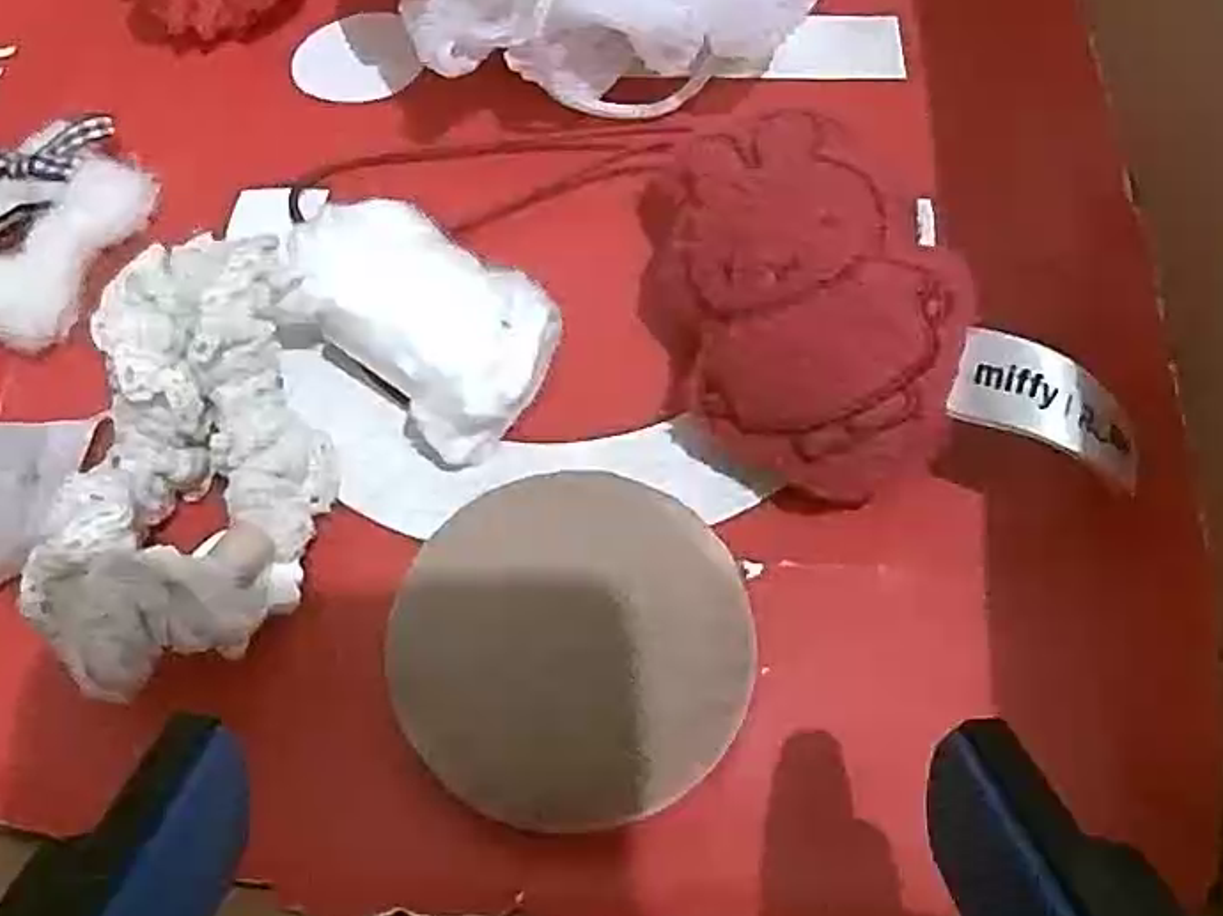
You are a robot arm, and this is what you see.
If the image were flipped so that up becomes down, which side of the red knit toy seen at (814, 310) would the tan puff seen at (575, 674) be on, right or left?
left

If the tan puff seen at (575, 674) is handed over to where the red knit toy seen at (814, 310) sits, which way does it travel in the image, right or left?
right

